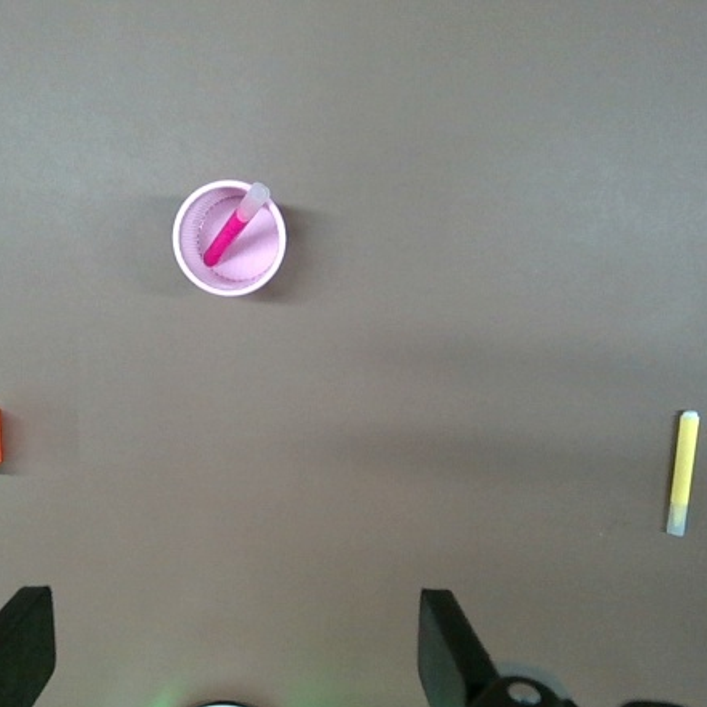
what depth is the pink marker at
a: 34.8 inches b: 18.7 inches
b

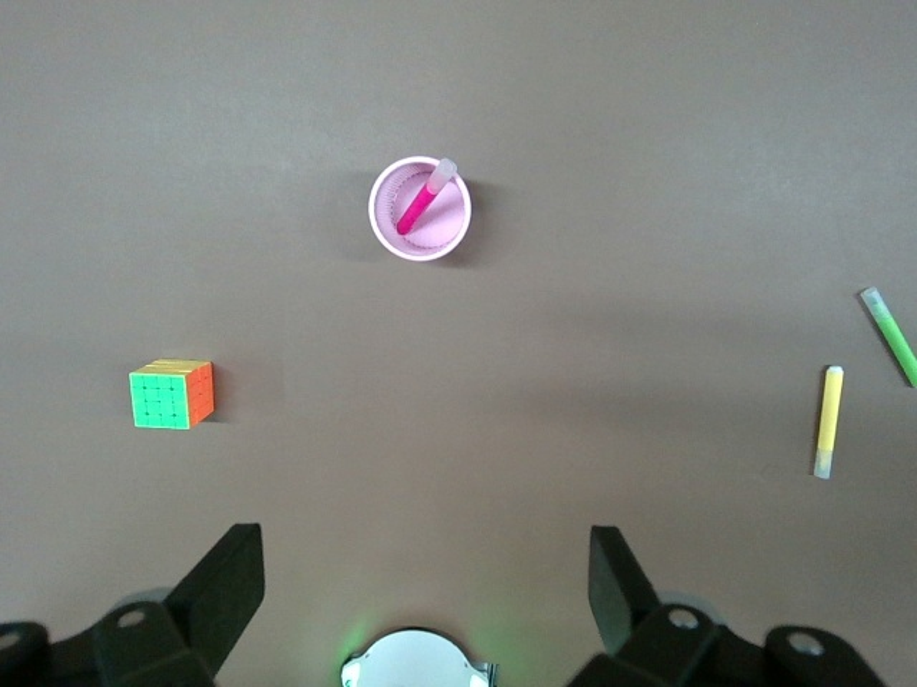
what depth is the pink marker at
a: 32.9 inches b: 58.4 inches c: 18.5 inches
c

